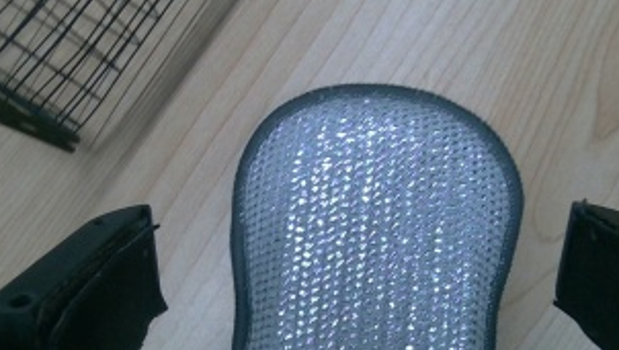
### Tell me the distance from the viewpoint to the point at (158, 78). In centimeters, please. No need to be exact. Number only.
18

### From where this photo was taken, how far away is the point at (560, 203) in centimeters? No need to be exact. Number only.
16

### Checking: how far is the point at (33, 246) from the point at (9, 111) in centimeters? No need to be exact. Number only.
7

